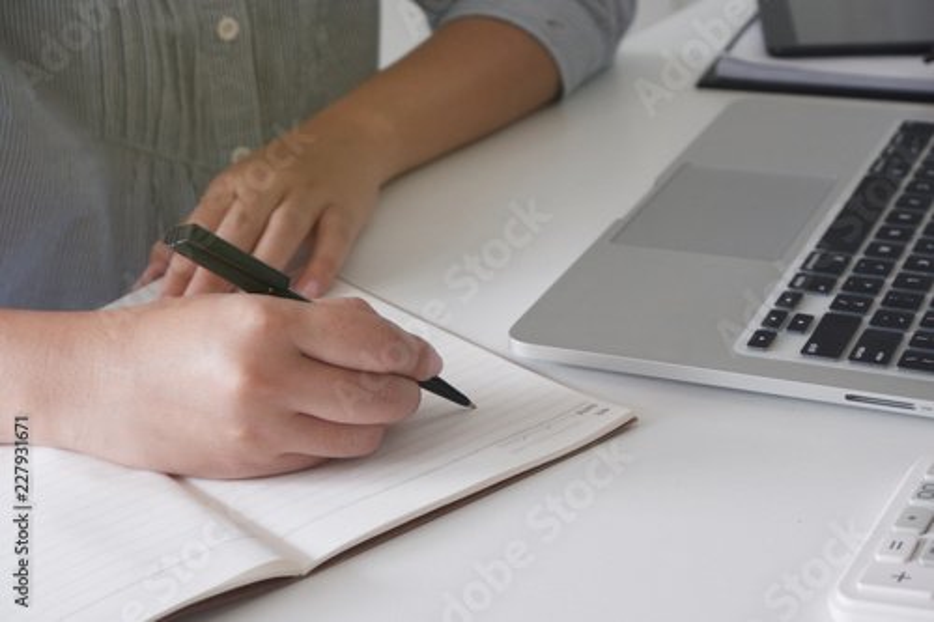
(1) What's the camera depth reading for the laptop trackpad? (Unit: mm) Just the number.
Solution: 907
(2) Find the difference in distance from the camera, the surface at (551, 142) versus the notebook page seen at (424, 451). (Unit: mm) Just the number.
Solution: 281
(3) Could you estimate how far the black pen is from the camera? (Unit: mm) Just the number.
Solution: 773
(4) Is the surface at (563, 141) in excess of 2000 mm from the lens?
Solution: No.
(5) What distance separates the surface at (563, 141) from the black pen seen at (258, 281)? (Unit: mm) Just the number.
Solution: 304
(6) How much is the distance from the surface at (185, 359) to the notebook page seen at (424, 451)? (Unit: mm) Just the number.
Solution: 95
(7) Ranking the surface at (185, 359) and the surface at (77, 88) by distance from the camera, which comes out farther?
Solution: surface at (77, 88)
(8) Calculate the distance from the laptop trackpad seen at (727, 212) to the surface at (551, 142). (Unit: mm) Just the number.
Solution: 155
